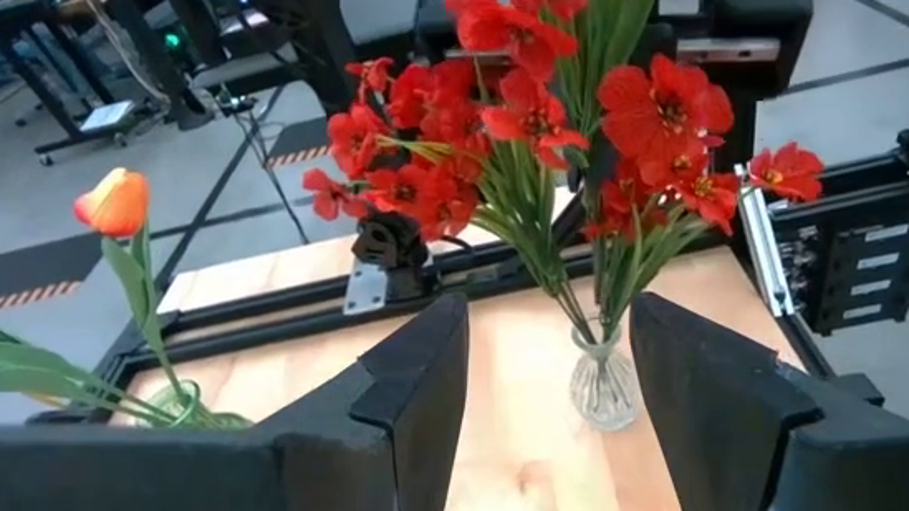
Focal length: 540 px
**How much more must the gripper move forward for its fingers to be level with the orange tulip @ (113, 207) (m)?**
0.21 m

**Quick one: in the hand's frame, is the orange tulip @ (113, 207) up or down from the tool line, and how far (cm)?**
4 cm down

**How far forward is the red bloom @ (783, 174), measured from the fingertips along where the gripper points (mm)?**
162 mm

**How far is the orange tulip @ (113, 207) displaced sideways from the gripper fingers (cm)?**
25 cm to the left

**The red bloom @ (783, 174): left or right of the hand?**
right

